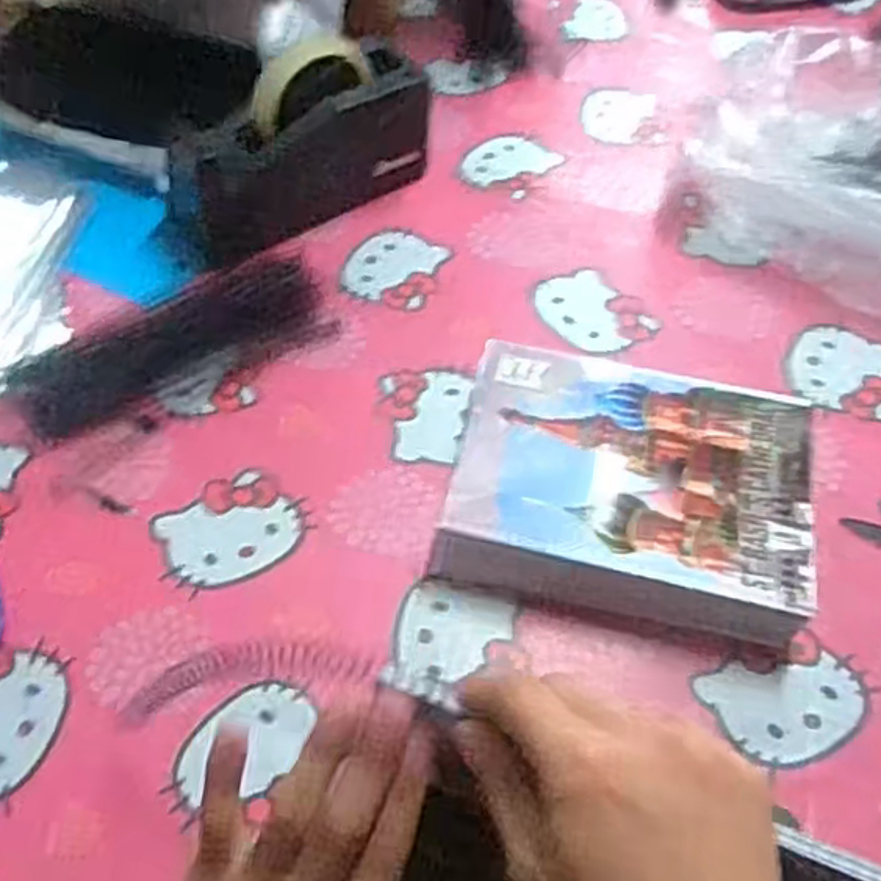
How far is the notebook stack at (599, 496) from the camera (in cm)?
56.9
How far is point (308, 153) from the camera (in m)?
0.682
